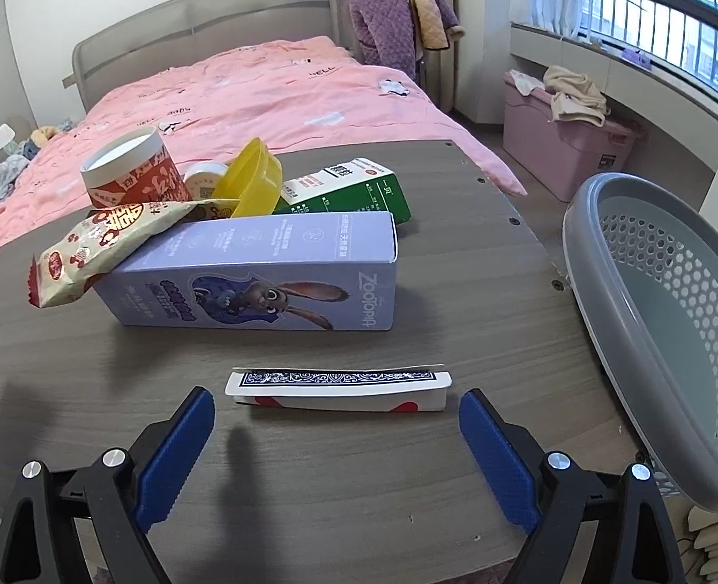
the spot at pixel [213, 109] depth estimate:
70.7 centimeters
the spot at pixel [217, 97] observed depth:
82.3 centimeters
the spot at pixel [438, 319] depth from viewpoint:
15.1 centimeters
